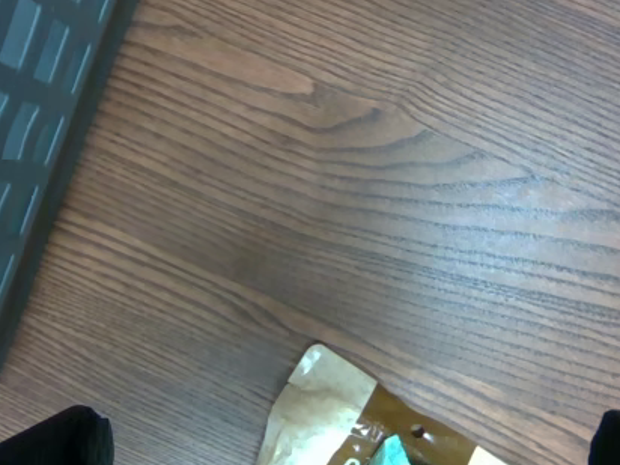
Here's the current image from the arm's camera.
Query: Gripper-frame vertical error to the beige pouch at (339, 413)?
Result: Down by 0.119 meters.
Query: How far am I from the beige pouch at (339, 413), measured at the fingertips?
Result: Roughly 0.179 meters.
